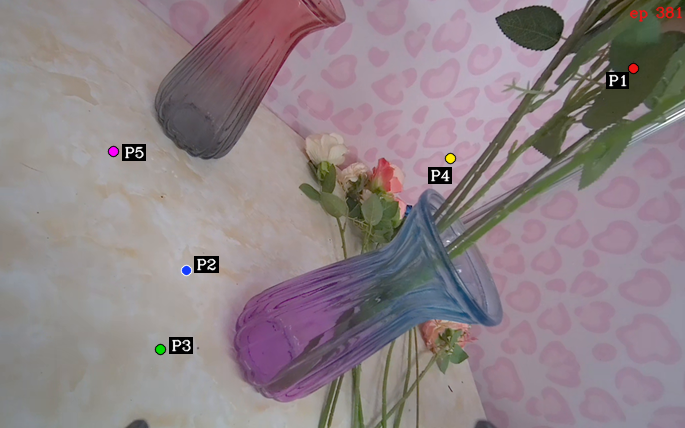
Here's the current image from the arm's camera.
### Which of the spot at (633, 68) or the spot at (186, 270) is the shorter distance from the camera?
The spot at (633, 68), it seems.

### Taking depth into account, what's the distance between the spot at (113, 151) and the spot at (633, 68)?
~43.2 cm

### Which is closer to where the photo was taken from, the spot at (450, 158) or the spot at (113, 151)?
The spot at (113, 151) is nearer.

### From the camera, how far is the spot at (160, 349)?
25.8 cm, roughly.

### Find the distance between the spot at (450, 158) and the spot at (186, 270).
Just about 67.1 cm.

